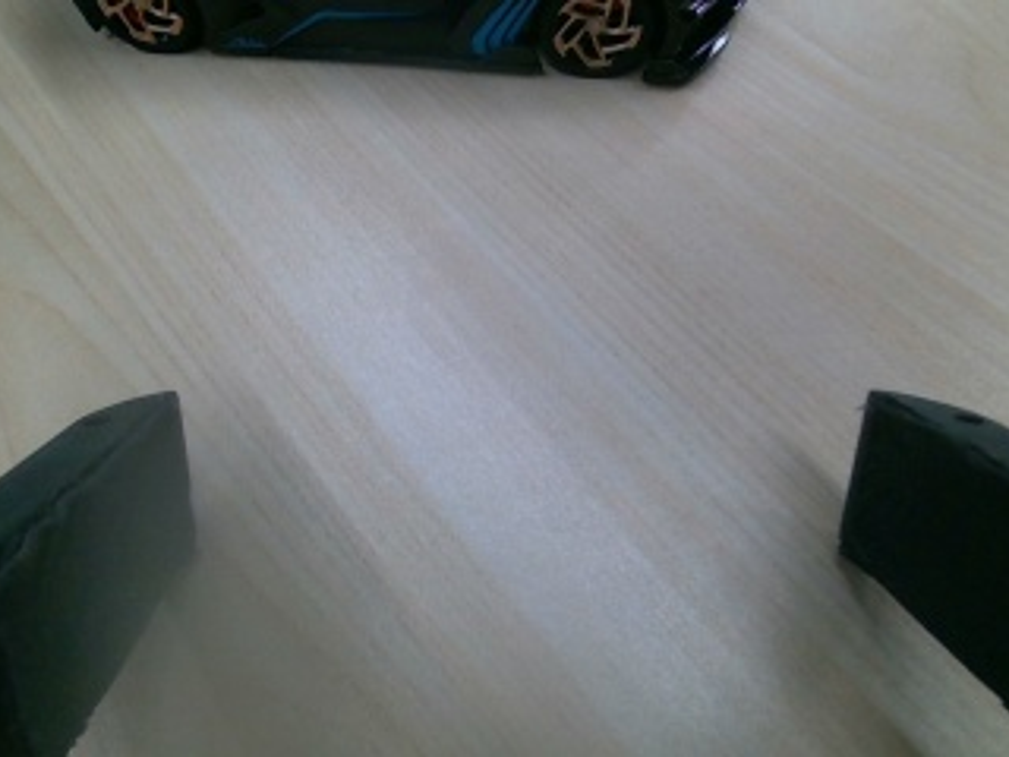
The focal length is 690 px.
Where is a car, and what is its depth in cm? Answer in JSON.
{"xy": [600, 39], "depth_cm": 13.1}
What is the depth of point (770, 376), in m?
0.108
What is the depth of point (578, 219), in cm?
12.3
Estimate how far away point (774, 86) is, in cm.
13.8
